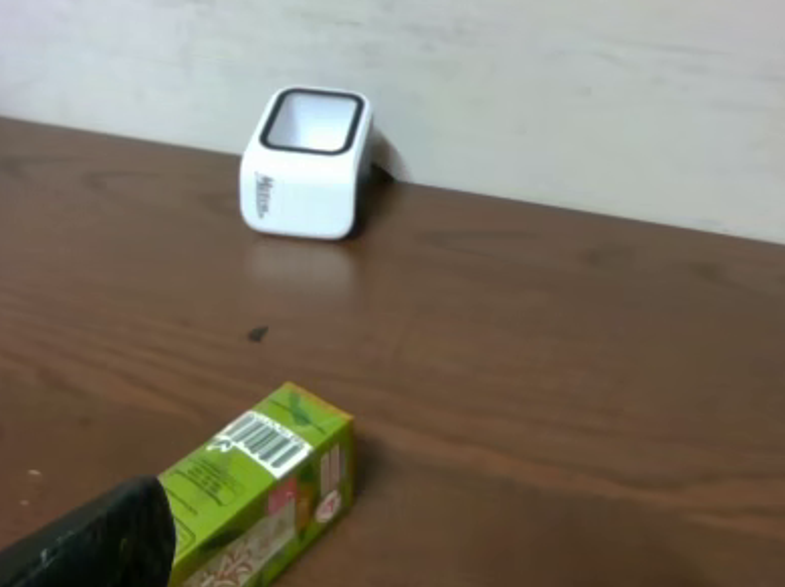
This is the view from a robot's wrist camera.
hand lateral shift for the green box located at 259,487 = Left 8 cm.
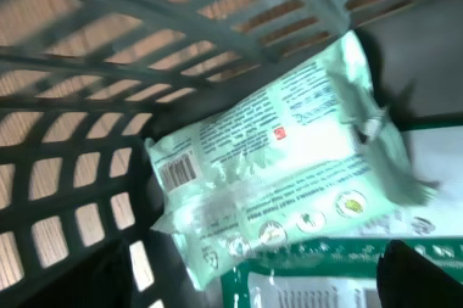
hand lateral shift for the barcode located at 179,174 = Left 3 cm.
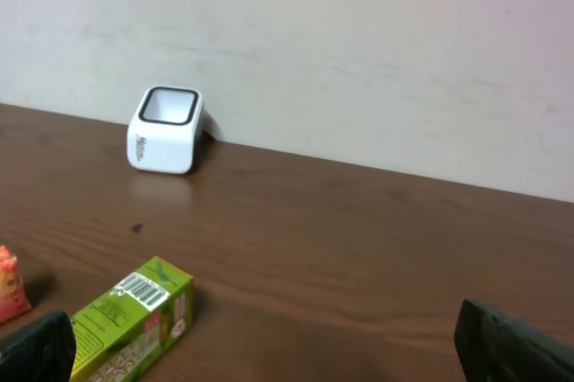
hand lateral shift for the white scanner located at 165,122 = Left 12 cm.
